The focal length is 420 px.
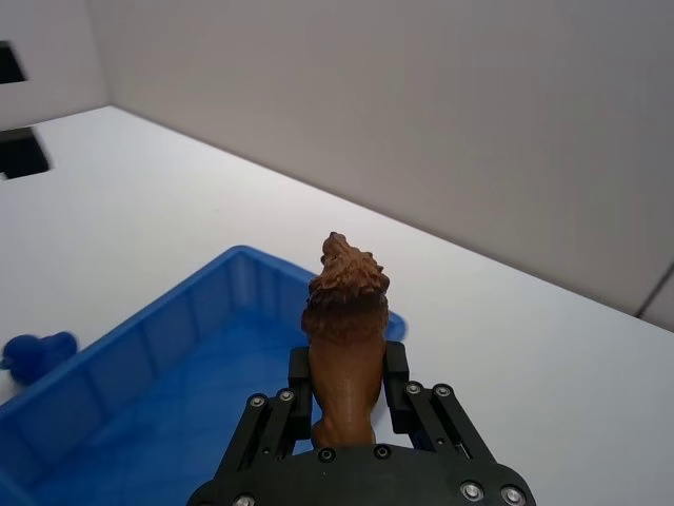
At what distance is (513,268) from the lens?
506mm

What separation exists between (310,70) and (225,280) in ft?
1.07

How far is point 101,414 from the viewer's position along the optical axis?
0.992 feet

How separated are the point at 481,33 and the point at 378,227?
0.828ft

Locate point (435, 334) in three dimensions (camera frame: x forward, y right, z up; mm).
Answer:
(416, 101, -82)

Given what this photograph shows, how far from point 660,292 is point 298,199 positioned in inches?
17.60

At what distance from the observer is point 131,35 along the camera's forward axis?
2.342ft

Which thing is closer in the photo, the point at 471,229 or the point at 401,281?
the point at 401,281

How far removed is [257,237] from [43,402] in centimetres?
30.1

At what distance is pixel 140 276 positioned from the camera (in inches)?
17.94

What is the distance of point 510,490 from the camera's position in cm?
10.0

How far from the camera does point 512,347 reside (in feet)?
1.34

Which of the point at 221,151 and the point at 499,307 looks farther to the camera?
the point at 221,151

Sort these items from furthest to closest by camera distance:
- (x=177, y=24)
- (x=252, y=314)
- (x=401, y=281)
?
(x=177, y=24)
(x=401, y=281)
(x=252, y=314)

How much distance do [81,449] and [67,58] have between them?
732 millimetres

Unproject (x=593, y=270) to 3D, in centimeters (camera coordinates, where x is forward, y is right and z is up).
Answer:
(46.6, 29.2, -1.9)

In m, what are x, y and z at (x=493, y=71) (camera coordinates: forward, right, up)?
(0.427, 0.164, 0.189)

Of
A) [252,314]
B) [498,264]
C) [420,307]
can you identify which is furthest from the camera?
[498,264]

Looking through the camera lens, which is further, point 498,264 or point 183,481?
point 498,264

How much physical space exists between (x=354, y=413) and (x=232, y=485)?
5.6 centimetres

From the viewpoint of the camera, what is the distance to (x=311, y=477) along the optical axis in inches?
4.11

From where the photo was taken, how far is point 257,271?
0.38 meters

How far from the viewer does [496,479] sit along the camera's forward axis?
0.336 ft
